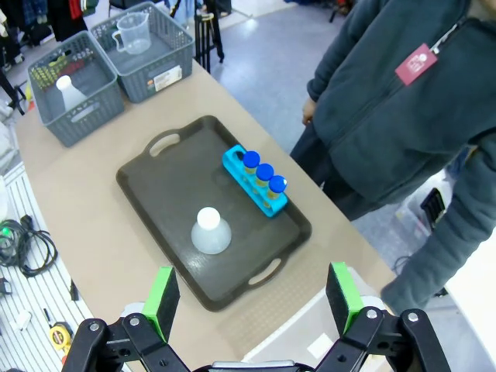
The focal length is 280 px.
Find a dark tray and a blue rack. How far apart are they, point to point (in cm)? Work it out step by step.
Dark tray: at (167, 186), depth ≈ 62.8 cm
Blue rack: at (231, 162), depth ≈ 61.4 cm
Offset across the image ≈ 15.6 cm
Depth offset = 62.8 - 61.4 = 1.4 cm
Distance = √(offset across the image² + depth offset²) = √(15.6² + 1.4²) = 15.7 cm
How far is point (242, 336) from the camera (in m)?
0.53
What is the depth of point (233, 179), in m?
0.65
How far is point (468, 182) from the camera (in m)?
0.37
